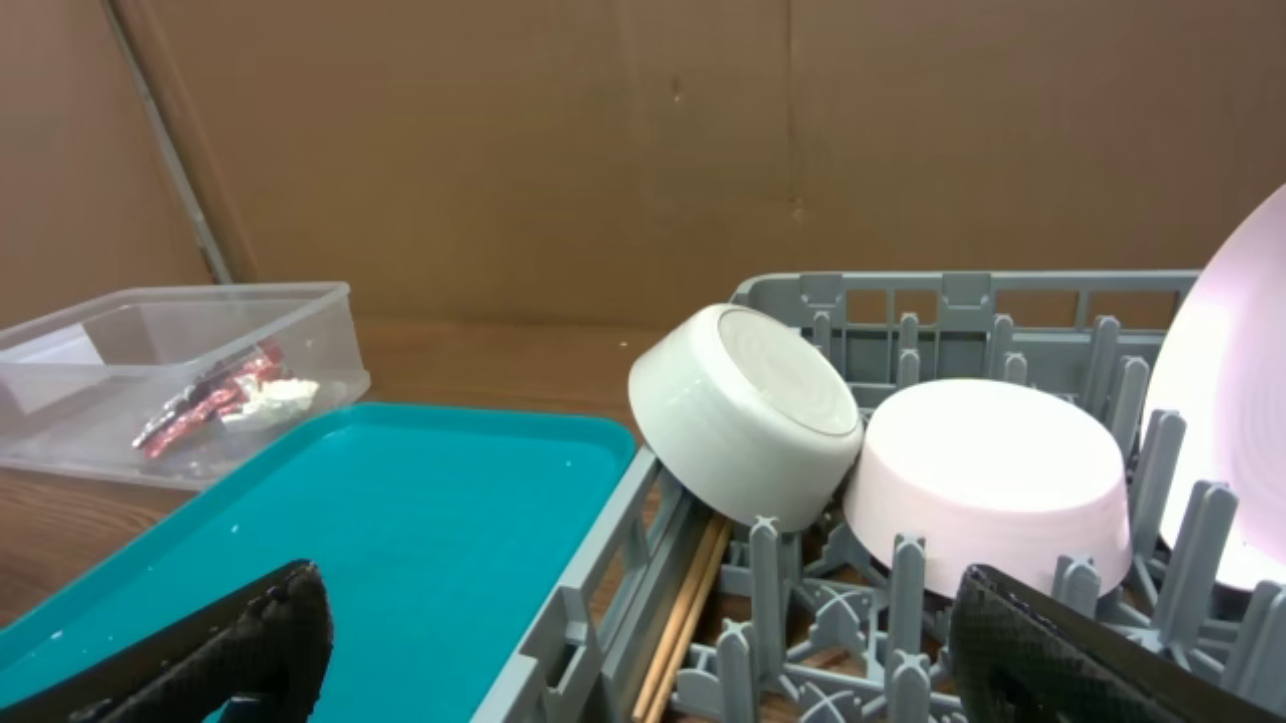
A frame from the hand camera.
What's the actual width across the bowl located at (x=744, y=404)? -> around 10.0 centimetres
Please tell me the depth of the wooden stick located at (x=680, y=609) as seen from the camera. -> around 29.0 centimetres
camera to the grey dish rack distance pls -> around 25.5 centimetres
